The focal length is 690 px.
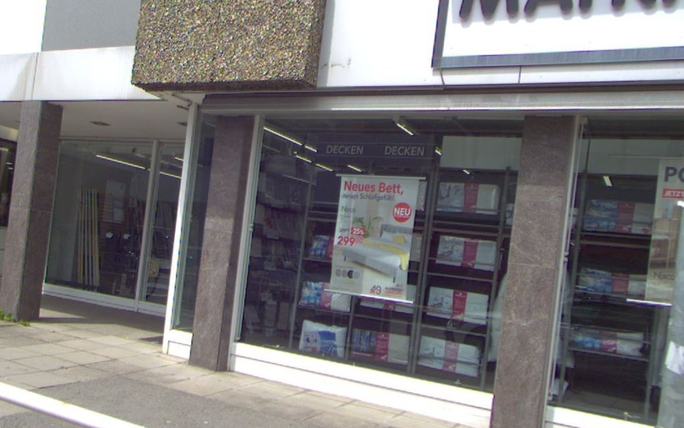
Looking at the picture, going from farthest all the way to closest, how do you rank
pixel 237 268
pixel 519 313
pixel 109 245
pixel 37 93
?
1. pixel 109 245
2. pixel 37 93
3. pixel 237 268
4. pixel 519 313

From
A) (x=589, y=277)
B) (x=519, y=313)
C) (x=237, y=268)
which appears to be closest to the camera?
(x=519, y=313)

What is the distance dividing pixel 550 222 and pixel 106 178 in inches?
379

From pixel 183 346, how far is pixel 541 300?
3.94 metres

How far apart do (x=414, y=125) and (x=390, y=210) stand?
5.39 ft

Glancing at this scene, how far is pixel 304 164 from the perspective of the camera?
10.0 meters

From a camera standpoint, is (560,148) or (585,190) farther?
(585,190)

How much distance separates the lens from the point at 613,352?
6763mm

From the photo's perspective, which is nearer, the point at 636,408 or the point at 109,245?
the point at 636,408

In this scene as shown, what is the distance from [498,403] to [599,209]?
217 cm

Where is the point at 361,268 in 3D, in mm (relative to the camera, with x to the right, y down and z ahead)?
(187, 539, 7107)

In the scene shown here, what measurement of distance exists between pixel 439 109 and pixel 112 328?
5.53 m

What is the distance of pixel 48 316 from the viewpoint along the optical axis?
9.54m

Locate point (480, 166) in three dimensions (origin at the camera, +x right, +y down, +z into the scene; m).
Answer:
(1.42, -0.46, 7.49)

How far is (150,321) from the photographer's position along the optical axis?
1024cm

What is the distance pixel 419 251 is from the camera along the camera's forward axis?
7656mm

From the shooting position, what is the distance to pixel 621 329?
6.47 m

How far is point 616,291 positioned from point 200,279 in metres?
4.22

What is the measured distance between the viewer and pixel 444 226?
7673mm

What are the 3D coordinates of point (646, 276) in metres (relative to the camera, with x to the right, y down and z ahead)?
(2.73, 0.56, 6.64)

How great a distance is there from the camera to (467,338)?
7.32m

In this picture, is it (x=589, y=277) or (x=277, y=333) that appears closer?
(x=589, y=277)

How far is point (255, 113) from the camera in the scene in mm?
7170
